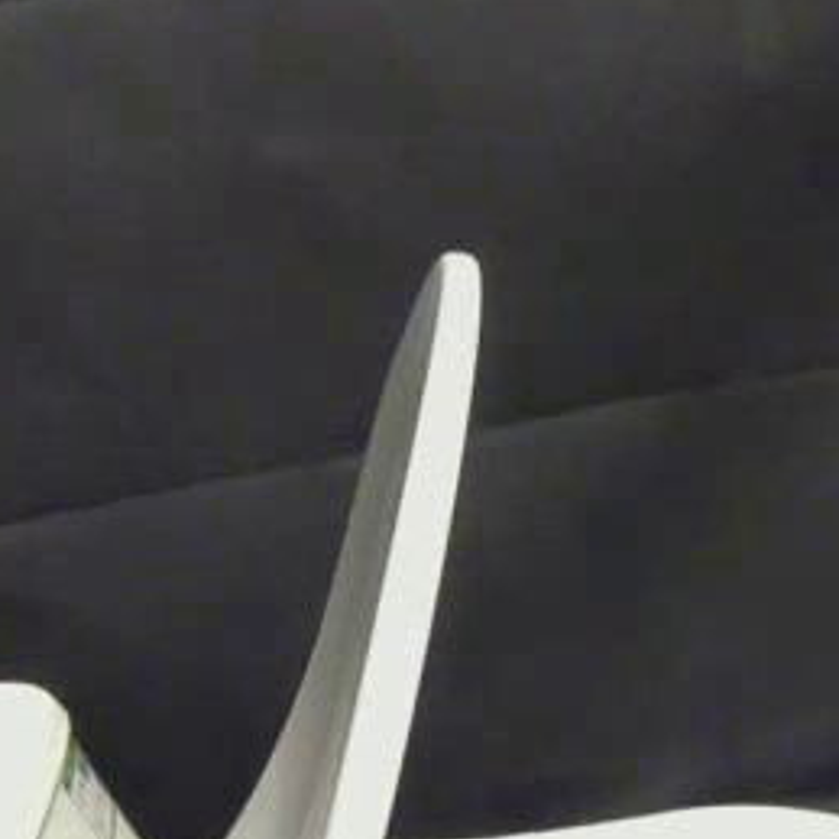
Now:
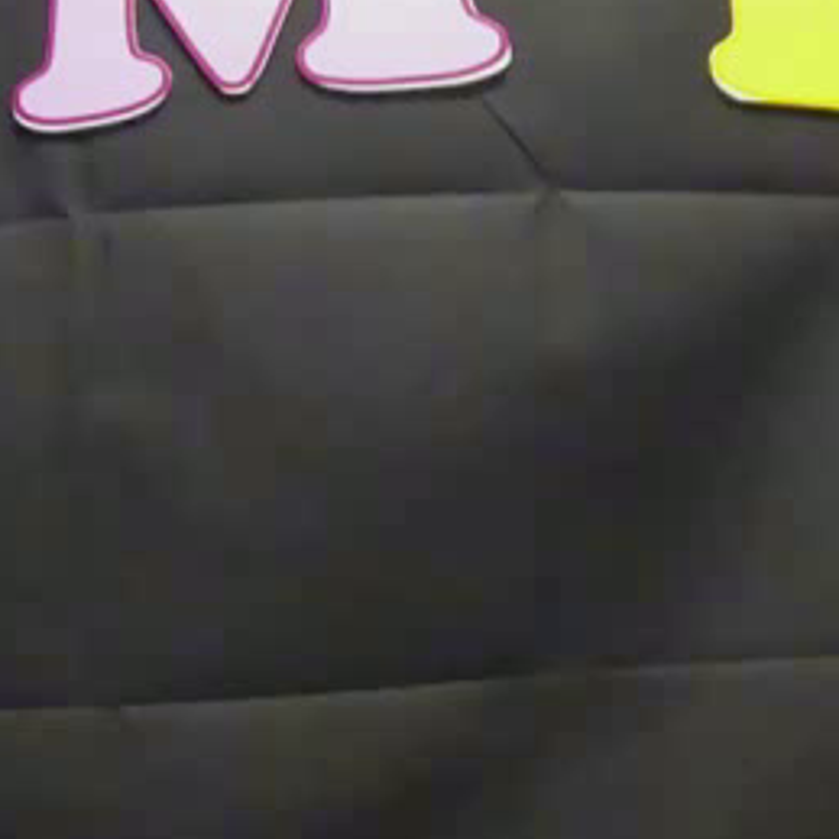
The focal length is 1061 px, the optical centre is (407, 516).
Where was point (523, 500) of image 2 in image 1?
[716, 231]
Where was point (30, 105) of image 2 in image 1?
out of view
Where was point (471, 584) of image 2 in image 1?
[670, 314]
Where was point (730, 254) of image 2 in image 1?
out of view
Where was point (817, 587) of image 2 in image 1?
out of view
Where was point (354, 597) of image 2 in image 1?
[561, 334]
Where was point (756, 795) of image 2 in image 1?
out of view
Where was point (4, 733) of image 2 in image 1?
[217, 509]
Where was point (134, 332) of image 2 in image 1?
[309, 80]
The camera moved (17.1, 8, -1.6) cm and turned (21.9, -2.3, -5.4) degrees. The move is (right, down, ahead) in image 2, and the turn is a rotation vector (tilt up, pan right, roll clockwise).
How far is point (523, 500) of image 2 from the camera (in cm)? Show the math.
In image 1: (716, 231)
Lens distortion: too large to triangulate
Depth by eye ≈ 73.1 cm
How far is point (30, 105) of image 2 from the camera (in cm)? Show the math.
In image 1: out of view, so can't triangulate
Depth by eye ≈ 68.7 cm
